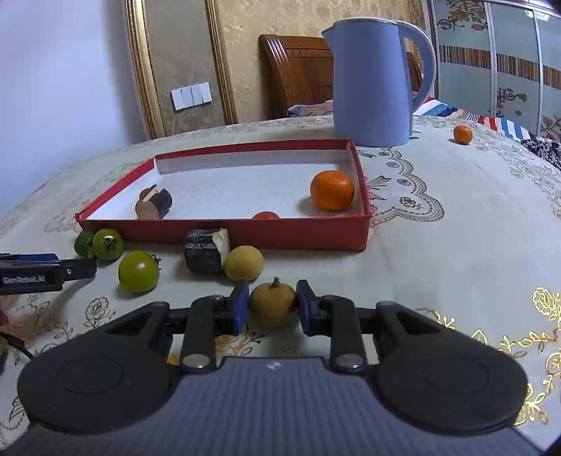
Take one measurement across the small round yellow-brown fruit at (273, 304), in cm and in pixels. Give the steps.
Real size: about 2.4 cm
Edges: (263, 283), (283, 325)
Size in pixels = sqrt((283 - 263)^2 + (325 - 283)^2) = 47 px
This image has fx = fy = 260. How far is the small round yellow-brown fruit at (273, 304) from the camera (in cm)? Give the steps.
Depth = focal length * real size / size in pixels = 260 * 2.4 / 47 = 13.3 cm
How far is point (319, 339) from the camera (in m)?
0.140
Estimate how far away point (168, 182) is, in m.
0.379
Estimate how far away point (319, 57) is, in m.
1.266
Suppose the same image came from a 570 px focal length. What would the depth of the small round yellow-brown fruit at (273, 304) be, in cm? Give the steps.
Depth = focal length * real size / size in pixels = 570 * 2.4 / 47 = 29.1 cm
